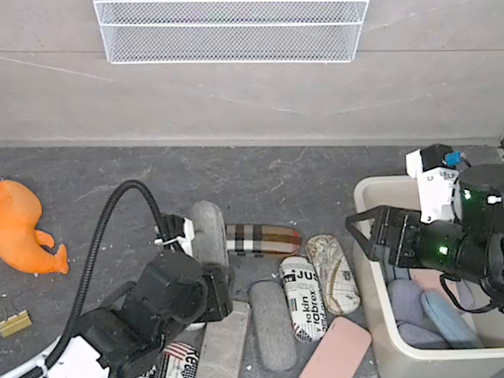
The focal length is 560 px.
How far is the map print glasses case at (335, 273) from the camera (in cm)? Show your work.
Edge pixels: (321, 233), (349, 313)
Real size ≈ 15.8 cm
Apparent size = √((349 − 321)² + (313 − 233)²) = 85 px
Depth = focal length × real size ÷ apparent size = 560 × 15.8 ÷ 85 = 104.1 cm
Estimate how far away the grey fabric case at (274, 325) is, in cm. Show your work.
Edge pixels: (266, 279), (282, 371)
Real size ≈ 15.8 cm
Apparent size = √((282 − 266)² + (371 − 279)²) = 93 px
Depth = focal length × real size ÷ apparent size = 560 × 15.8 ÷ 93 = 95.1 cm
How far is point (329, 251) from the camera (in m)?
1.012
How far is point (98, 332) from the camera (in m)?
0.588
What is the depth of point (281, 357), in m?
0.888
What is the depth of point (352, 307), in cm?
95.3
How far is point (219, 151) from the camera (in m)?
1.231
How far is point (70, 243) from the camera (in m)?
1.069
